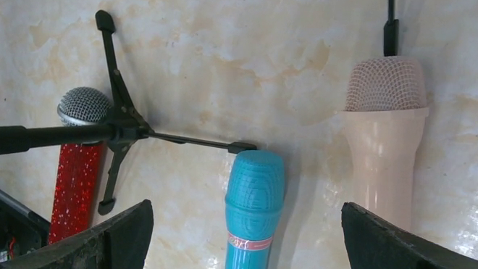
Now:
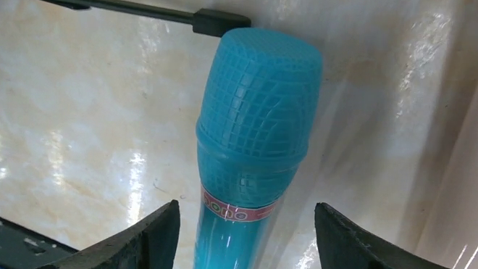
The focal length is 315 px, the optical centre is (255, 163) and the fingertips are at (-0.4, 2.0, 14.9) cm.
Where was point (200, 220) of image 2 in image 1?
[226, 252]
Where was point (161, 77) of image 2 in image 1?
[214, 175]
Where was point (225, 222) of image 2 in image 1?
[238, 250]
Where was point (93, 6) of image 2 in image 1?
[186, 142]
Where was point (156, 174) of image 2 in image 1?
[208, 233]
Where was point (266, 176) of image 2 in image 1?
[254, 220]
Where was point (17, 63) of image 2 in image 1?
[147, 169]
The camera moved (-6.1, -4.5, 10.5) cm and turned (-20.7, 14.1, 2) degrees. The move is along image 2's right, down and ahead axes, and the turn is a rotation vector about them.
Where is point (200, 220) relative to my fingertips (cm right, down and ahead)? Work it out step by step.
Same point in image 1: (226, 252)
Lens distortion: small
With the camera's turn undone = (226, 252) rotated by (20.7, -14.1, -2) degrees = (147, 139)
Shift in y = 139 − 220 = -81 px
Pixels from centre = 139 − 163 = -24 px
Depth = (focal length × move down − pixels from centre × move ahead) ÷ shift = (315 × (-4.5) − (-24) × 10.5) ÷ (-81) = (-1417.5 − (-252)) ÷ (-81) = -1165.5 ÷ (-81) = 14.4 cm
Right of the camera = (x − centre x) × depth ÷ focal length = (200 − 255) × 14.4 ÷ 315 = -2.5 cm
Down from the camera = (y − centre y) × depth ÷ focal length = (220 − 163) × 14.4 ÷ 315 = 2.6 cm
From the fingertips = (right, down, depth) − fingertips = (-2.5, 2.6, 14.4) − (-0.4, 2.0, 14.9) = (-2.1, 0.6, -0.5) cm
If I closed now, would that point be between the fingertips? maybe
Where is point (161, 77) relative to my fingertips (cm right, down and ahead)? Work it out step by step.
Same point in image 1: (214, 175)
Lens distortion: small
With the camera's turn undone = (214, 175) rotated by (20.7, -14.1, -2) degrees = (124, 57)
Shift in x = 124 − 161 = -37 px
Pixels from centre = 124 − 255 = -131 px
Depth = (focal length × move right − pixels from centre × move ahead) ÷ shift = (315 × (-6.1) − (-131) × 10.5) ÷ (-37) = (-1921.5 − (-1375.5)) ÷ (-37) = -546 ÷ (-37) = 14.8 cm
Right of the camera = (x − centre x) × depth ÷ focal length = (161 − 255) × 14.8 ÷ 315 = -4.4 cm
Down from the camera = (y − centre y) × depth ÷ focal length = (77 − 163) × 14.8 ÷ 315 = -4.0 cm
From the fingertips = (right, down, depth) − fingertips = (-4.4, -4.0, 14.8) − (-0.4, 2.0, 14.9) = (-4.0, -6.0, -0.1) cm
If I closed now, would that point be between the fingertips? no
